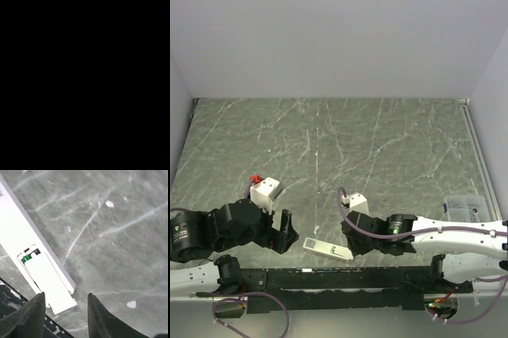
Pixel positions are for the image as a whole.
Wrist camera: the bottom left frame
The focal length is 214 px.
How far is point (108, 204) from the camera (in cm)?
20.7
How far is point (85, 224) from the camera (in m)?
0.214
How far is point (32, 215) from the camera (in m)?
0.216
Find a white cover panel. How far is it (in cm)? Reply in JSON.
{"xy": [45, 275], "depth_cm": 20.7}
